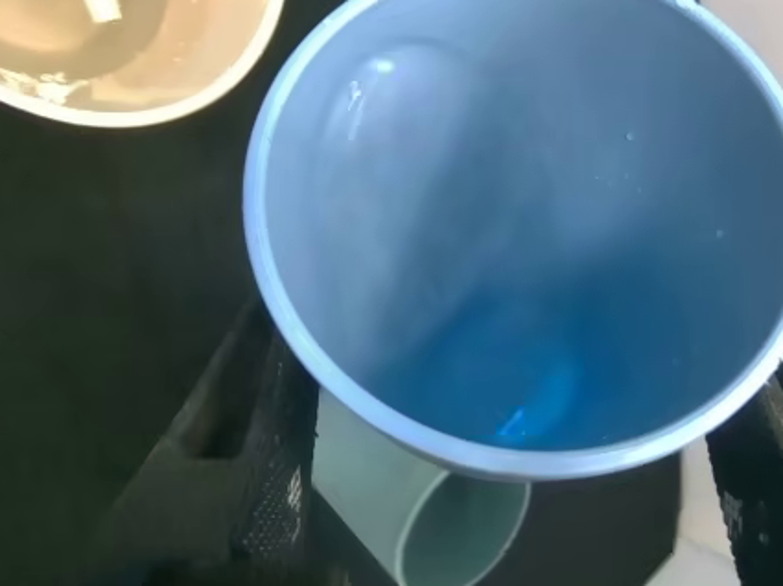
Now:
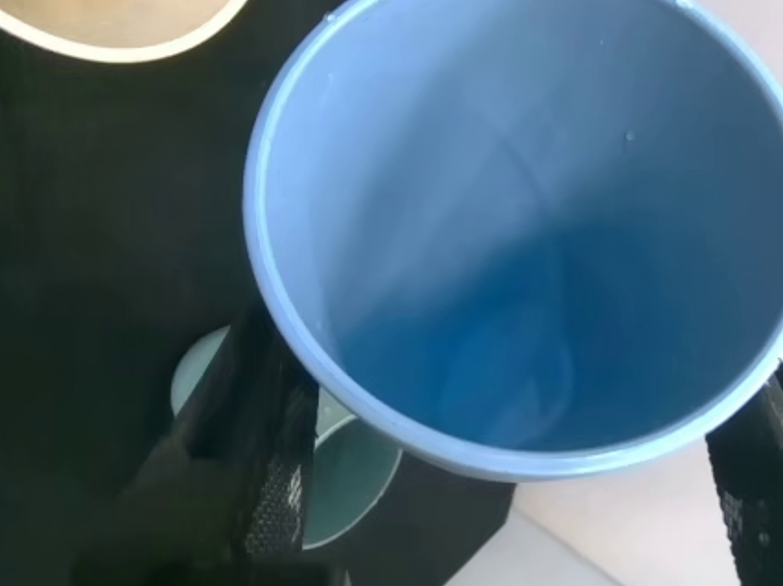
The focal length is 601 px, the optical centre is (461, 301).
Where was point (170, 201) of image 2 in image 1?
hidden
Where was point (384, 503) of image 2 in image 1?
[532, 540]
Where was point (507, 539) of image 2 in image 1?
[678, 570]
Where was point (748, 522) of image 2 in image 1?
on the gripper
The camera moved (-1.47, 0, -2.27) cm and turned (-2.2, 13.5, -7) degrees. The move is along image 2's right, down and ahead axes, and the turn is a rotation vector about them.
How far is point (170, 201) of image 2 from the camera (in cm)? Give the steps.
In image 1: hidden, so can't triangulate
Estimated depth: about 25.4 cm
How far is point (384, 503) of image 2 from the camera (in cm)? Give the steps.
In image 1: (532, 540)
Lens distortion: small
With the camera's turn undone = (532, 540) rotated by (2.2, -13.5, 7) degrees = (362, 513)
Shift in x = 362 - 384 = -22 px
Pixels from centre = 362 - 461 = -99 px
Depth = (focal length * move right - pixels from centre * move ahead) / shift = (601 * (-1.47) - (-99) * (-2.27)) / (-22) = (-883.47 - 224.73) / (-22) = -1108.2 / (-22) = 50.4 cm
